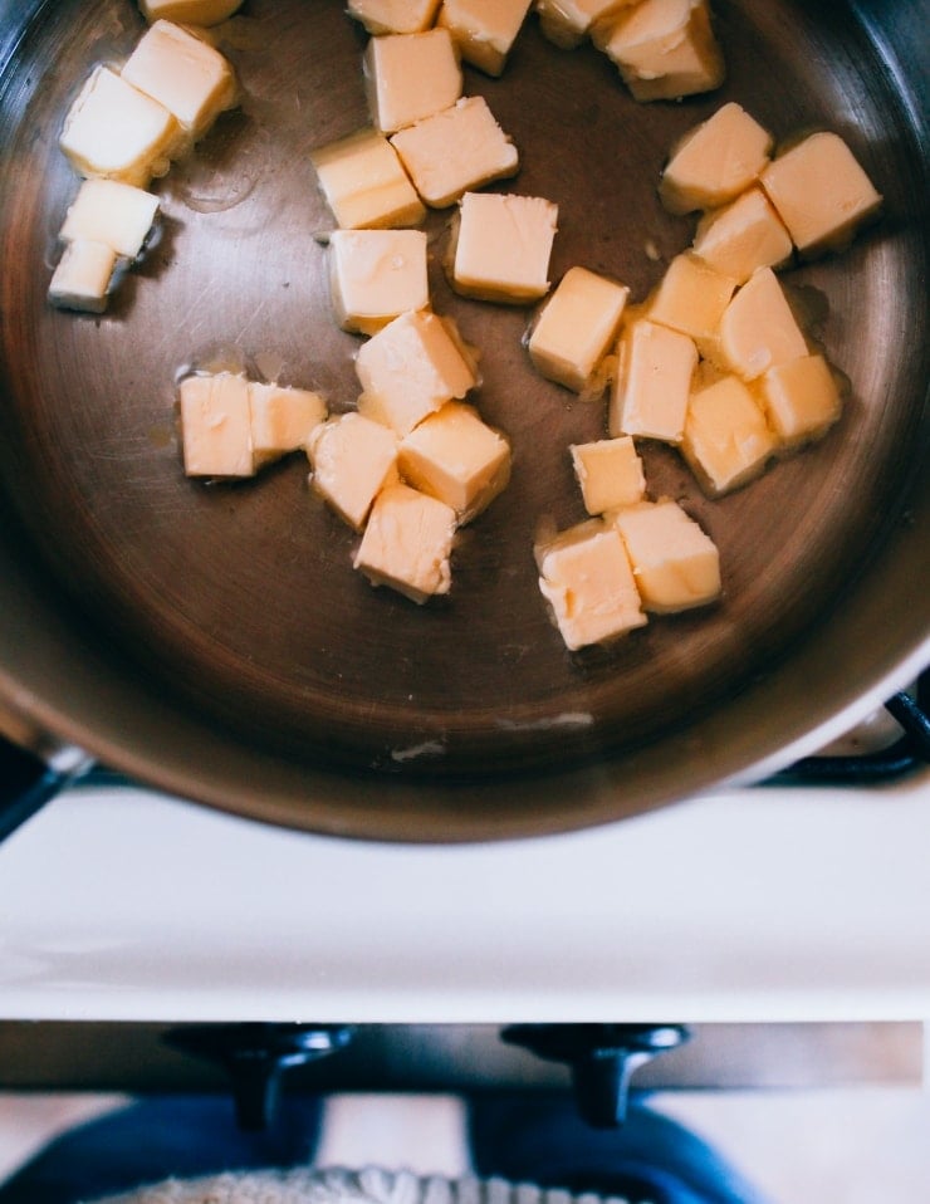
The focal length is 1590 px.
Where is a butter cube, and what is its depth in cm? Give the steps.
Pixel: (455, 151)
Endpoints: (405, 166), (505, 136)
Span in the image = sqrt((505 - 405)^2 + (166 - 136)^2) = 104 px
Physical span: about 2.4 cm
Distance from the camera = focal length * physical span / span in the image = 1590 * 2.4 / 104 = 36.7 cm
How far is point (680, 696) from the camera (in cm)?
36.8
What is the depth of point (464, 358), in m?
0.37
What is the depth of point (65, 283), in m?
0.36
